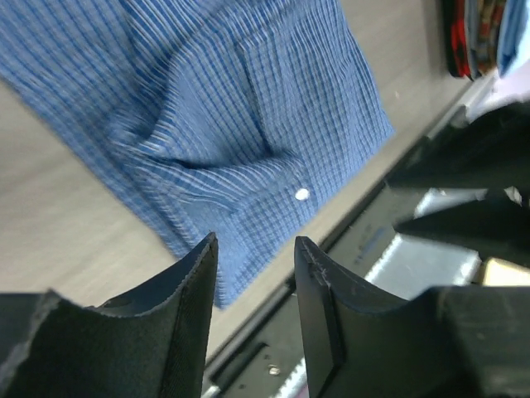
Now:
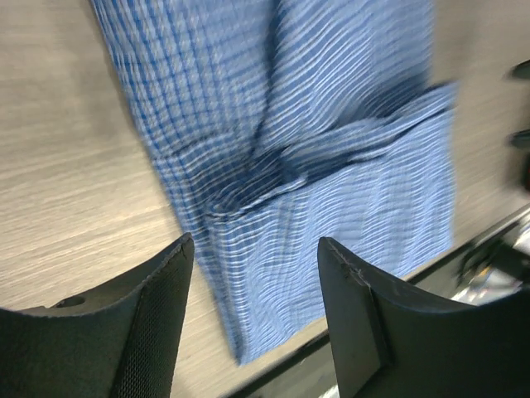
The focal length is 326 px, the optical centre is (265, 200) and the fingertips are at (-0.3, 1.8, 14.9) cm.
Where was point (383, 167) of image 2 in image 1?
[285, 49]
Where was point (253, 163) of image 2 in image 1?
[141, 79]
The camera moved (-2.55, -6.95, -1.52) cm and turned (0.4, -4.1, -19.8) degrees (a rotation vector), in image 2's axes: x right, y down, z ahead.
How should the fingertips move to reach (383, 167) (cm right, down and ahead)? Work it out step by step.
In image 1: (285, 49)
Lens distortion: small
With the camera's turn undone = (285, 49) rotated by (-0.4, 4.1, 19.8) degrees = (358, 70)
Disparity in y = 70 - 167 = -97 px
Pixels from centre = 70 - 200 = -130 px
Depth = (focal length * move down - pixels from centre * move ahead) / disparity = (326 * (-6.95) - (-130) * (-1.52)) / (-97) = (-2265.7 - 197.6) / (-97) = -2463.3 / (-97) = 25.4 cm
Right of the camera = (x - centre x) * depth / focal length = (383 - 265) * 25.4 / 326 = 9.2 cm
Down from the camera = (y - centre y) * depth / focal length = (167 - 200) * 25.4 / 326 = -2.6 cm
From the fingertips = (right, down, depth) - fingertips = (9.2, -2.6, 25.4) - (-0.3, 1.8, 14.9) = (9.5, -4.4, 10.5) cm
Between the fingers? no
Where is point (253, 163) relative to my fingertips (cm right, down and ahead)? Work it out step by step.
In image 1: (141, 79)
Lens distortion: small
With the camera's turn undone = (141, 79) rotated by (-0.4, 4.1, 19.8) degrees = (213, 54)
Disparity in y = 54 - 163 = -109 px
Pixels from centre = 54 - 200 = -146 px
Depth = (focal length * move down - pixels from centre * move ahead) / disparity = (326 * (-6.95) - (-146) * (-1.52)) / (-109) = (-2265.7 - 221.92) / (-109) = -2487.62 / (-109) = 22.8 cm
Right of the camera = (x - centre x) * depth / focal length = (253 - 265) * 22.8 / 326 = -0.8 cm
Down from the camera = (y - centre y) * depth / focal length = (163 - 200) * 22.8 / 326 = -2.6 cm
From the fingertips = (right, down, depth) - fingertips = (-0.8, -2.6, 22.8) - (-0.3, 1.8, 14.9) = (-0.5, -4.4, 7.9) cm
Between the fingers? no
